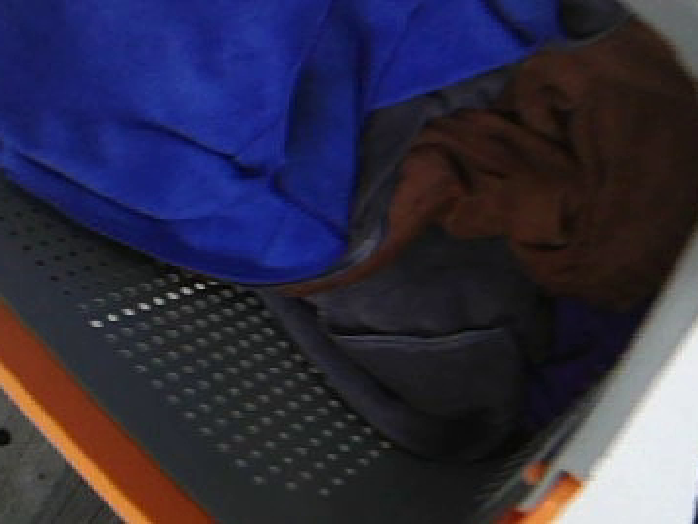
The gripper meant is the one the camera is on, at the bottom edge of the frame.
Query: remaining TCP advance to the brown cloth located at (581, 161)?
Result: around 27.6 centimeters
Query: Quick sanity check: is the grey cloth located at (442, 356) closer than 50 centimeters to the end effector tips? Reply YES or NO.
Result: YES
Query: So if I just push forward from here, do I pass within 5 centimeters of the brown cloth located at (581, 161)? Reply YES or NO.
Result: NO
